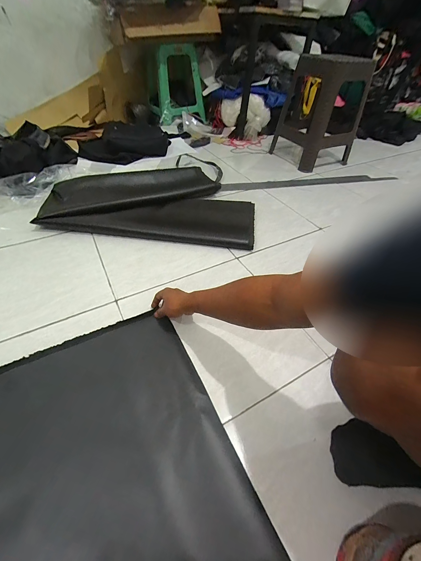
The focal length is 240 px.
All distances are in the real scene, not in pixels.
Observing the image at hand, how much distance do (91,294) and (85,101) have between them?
152.3 centimetres

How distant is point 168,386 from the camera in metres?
0.50

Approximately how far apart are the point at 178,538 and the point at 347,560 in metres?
0.23

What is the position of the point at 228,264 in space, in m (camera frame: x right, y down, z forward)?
(0.056, -0.052, 0.761)

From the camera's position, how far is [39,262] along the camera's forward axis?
74.7 centimetres

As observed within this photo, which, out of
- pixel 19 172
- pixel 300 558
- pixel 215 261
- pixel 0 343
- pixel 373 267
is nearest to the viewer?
pixel 373 267

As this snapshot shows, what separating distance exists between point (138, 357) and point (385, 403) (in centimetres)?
46.4

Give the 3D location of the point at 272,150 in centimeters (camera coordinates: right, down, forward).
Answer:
(39.1, -81.7, 150.8)

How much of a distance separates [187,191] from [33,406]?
2.949 feet

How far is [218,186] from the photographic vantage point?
1072mm

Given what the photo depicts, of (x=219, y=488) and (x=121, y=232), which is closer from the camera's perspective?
(x=219, y=488)

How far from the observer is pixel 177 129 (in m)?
1.59

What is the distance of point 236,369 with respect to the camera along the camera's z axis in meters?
0.53

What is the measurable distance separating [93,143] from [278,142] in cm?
111.6

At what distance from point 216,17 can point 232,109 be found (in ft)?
1.43

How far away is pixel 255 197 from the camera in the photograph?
1063mm

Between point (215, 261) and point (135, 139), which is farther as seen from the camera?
point (135, 139)

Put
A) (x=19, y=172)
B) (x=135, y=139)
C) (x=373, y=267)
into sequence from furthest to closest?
(x=135, y=139) → (x=19, y=172) → (x=373, y=267)

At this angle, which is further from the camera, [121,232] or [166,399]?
[121,232]

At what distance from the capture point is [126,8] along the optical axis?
1177mm

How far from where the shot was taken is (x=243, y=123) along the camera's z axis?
1.57 metres

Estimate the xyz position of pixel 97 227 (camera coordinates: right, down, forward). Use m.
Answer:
(-0.386, -0.181, 0.822)

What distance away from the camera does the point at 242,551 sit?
0.35m
